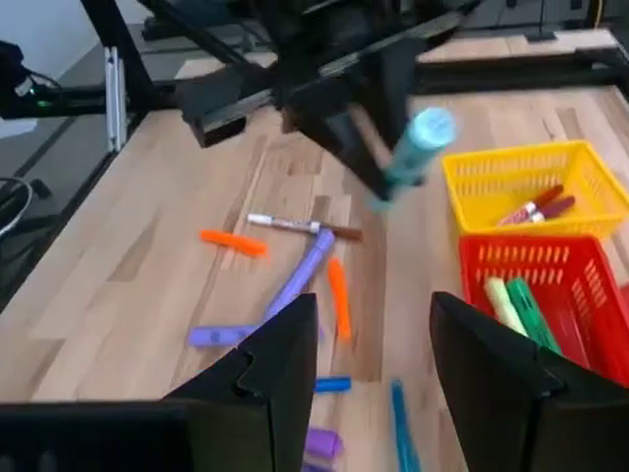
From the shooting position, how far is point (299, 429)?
0.080m

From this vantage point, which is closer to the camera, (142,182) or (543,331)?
(543,331)

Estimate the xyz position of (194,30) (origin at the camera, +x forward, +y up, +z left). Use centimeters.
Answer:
(61.8, 29.7, 17.3)

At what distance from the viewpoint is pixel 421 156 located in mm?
196

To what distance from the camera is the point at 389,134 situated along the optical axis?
0.801 ft

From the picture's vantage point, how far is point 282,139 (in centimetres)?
61.1

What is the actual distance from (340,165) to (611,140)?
339 millimetres

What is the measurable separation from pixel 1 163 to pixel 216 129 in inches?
103.85

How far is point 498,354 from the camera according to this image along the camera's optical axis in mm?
69

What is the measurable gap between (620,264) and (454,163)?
18.5 centimetres

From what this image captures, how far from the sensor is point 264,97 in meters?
0.233

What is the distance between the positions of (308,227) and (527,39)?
1.796 ft

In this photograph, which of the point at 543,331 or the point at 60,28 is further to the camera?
the point at 60,28

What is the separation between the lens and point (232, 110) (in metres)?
0.221

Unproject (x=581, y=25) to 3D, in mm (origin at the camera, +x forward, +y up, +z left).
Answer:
(2467, 1289, -1633)

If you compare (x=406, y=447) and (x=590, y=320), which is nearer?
(x=406, y=447)

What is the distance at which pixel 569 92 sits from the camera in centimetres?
58.3

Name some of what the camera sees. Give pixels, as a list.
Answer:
- yellow mesh bin (539, 185)
- red mesh bin (540, 304)
